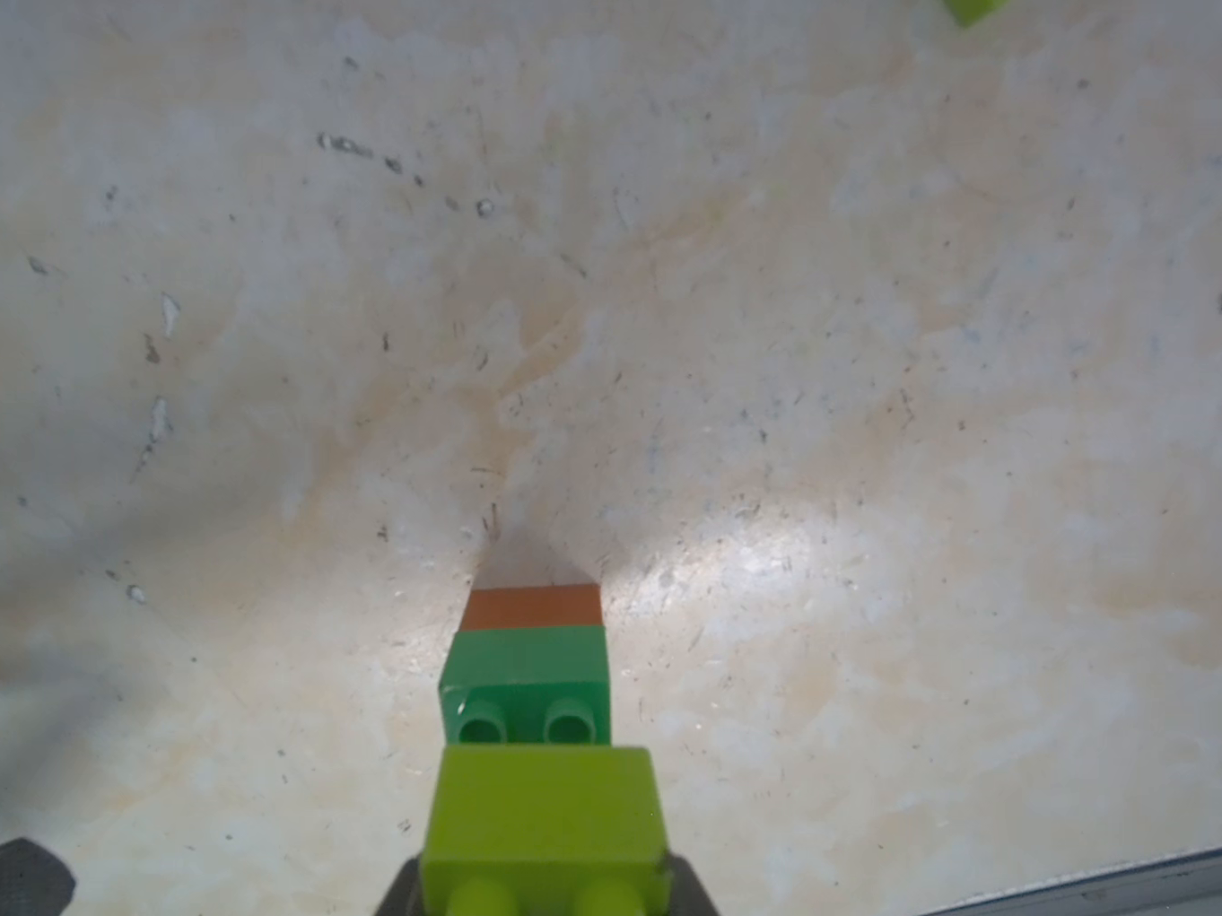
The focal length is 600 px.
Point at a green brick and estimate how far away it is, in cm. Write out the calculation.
Pixel: (523, 689)
Endpoints: (439, 684), (608, 684)
Size in pixels = 608 − 439 = 169 px
Actual size ≈ 3.0 cm
Distance from the camera = focal length × actual size ÷ size in pixels = 600 × 3.0 ÷ 169 = 10.7 cm
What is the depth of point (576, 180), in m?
0.119
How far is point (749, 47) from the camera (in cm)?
11.0
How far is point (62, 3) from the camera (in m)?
0.112
